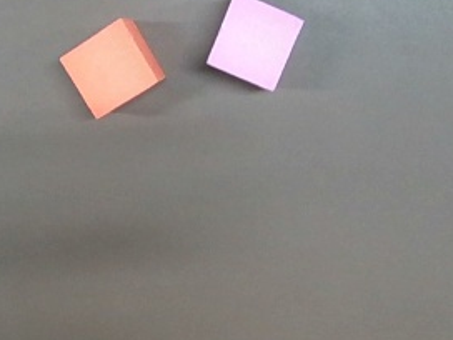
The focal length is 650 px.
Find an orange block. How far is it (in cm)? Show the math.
Pixel: (114, 67)
Opposite edges: (76, 88), (148, 45)
Apparent size = sqrt((148 - 76)^2 + (88 - 45)^2) = 84 px
True size: about 6.9 cm
Depth = focal length * true size / apparent size = 650 * 6.9 / 84 = 53.4 cm
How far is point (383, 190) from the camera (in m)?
0.59
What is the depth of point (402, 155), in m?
0.58
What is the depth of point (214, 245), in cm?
61.5
